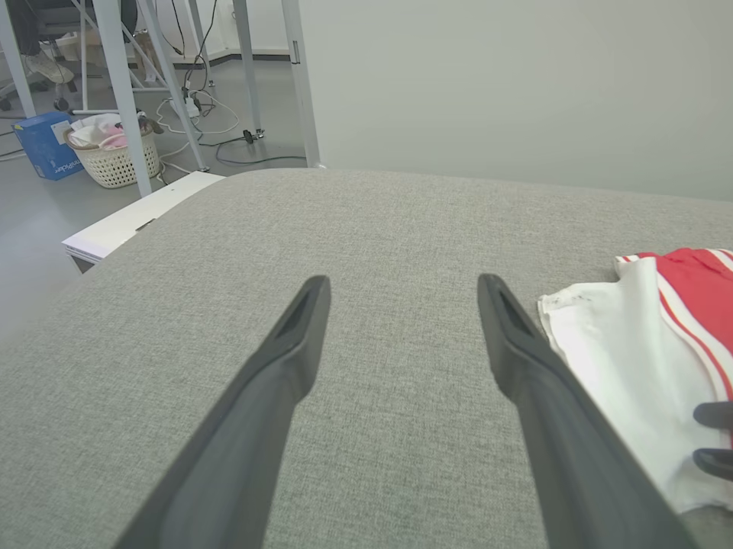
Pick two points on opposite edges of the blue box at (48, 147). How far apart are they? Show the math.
True span: about 21.4 cm
Edges: (39, 115), (58, 179)
Apparent span = sqrt((58 - 39)^2 + (179 - 115)^2) = 67 px
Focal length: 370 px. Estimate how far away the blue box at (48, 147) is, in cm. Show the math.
Distance from the camera = focal length * true span / apparent span = 370 * 21.4 / 67 = 118.2 cm
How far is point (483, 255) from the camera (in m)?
0.279
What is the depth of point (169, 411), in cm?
19.3
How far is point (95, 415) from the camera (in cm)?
19.4
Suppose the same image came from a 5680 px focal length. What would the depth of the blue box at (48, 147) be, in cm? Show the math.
Distance from the camera = focal length * true span / apparent span = 5680 * 21.4 / 67 = 1814.2 cm
